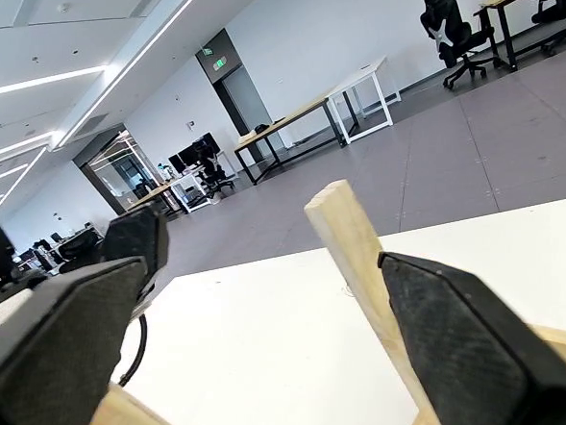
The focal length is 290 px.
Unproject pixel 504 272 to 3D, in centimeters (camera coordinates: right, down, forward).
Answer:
(24.8, 6.8, 33.5)

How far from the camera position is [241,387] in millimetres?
391

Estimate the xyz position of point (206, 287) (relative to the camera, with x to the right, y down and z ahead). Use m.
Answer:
(-0.189, 0.184, 0.698)

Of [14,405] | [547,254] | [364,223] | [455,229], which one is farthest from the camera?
[455,229]

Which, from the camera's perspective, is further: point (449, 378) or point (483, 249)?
point (483, 249)

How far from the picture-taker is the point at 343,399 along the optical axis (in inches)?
12.03

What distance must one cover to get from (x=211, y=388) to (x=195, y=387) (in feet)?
0.122

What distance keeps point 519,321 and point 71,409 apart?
3.77 inches

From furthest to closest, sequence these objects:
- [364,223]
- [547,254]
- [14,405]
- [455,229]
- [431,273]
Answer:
[455,229], [547,254], [364,223], [431,273], [14,405]

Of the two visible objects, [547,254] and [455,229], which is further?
[455,229]

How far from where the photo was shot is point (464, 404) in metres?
0.058

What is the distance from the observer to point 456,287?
0.065 metres

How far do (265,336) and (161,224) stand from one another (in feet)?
1.132

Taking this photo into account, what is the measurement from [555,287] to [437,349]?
12.83 inches

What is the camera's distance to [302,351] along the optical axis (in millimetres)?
389

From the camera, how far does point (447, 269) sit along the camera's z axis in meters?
0.071

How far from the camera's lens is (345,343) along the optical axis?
366 mm

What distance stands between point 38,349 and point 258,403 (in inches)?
14.66

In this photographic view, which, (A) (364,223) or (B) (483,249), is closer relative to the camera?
(A) (364,223)

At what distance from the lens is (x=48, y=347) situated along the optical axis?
0.057 meters

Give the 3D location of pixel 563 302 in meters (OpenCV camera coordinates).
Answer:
(0.262, 0.084, 0.278)

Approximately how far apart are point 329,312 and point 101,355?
15.25 inches

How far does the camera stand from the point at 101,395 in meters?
0.071
